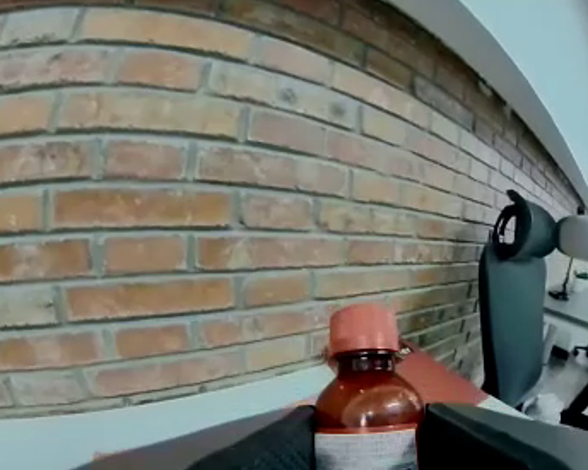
1. Where along the depth axis is pixel (265, 199), counting from the camera in cm? Roughly is fine.
Around 38 cm.
2. Judging from the image, how far is pixel (397, 385) from pixel (170, 202) in cm? Roughly is fine.
33 cm or so.
3. Tell me if pixel (371, 77) is beyond 61 cm from the camera. (Y/N)
N
4. What distance separates pixel (523, 151) from the camera in cm? Roughly is fine.
Close to 67 cm.
5. Between pixel (397, 385) and pixel (156, 193), which is nearer the lens?
That would be pixel (397, 385).
6. what is distance of pixel (137, 246) to the camera
Measure in cm. Roughly is fine.
Estimated at 32 cm.
